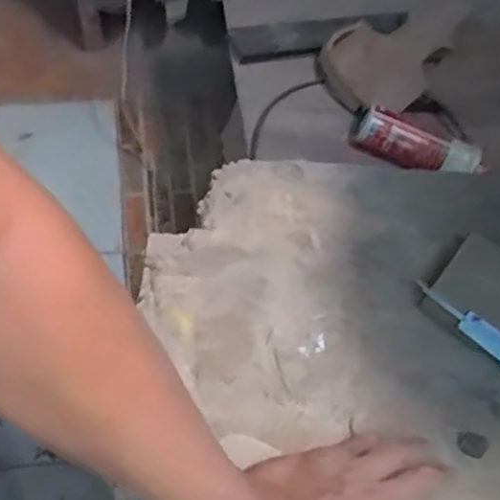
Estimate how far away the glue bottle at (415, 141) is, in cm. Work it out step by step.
Edges: (353, 120), (481, 172)
True size: about 21.6 cm
Apparent size = sqrt((481 - 353)^2 + (172 - 120)^2) = 138 px
Focal length: about 710 px
Depth = focal length * true size / apparent size = 710 * 21.6 / 138 = 111.1 cm
